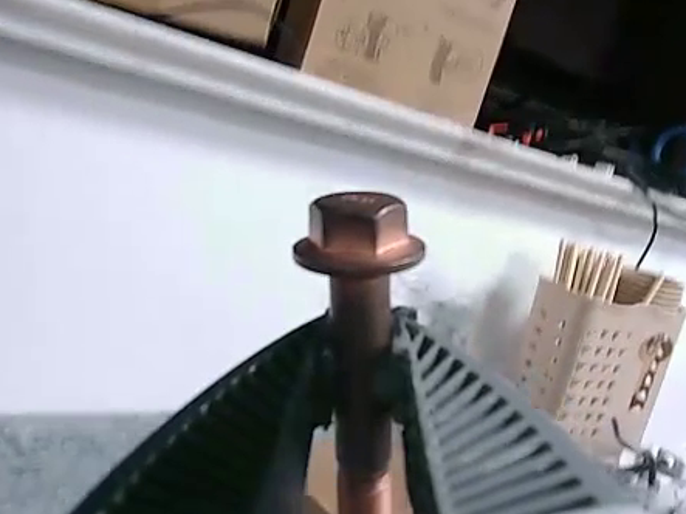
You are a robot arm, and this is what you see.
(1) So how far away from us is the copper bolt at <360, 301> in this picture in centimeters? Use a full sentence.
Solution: Seen from the camera, the copper bolt at <360, 301> lies at a depth of 11.5 cm.
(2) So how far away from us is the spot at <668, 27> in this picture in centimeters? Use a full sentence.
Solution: Seen from the camera, the spot at <668, 27> lies at a depth of 100.0 cm.
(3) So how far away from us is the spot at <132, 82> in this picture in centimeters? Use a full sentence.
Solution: Seen from the camera, the spot at <132, 82> lies at a depth of 45.3 cm.
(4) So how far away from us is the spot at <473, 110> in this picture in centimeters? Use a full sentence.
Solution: Seen from the camera, the spot at <473, 110> lies at a depth of 64.9 cm.
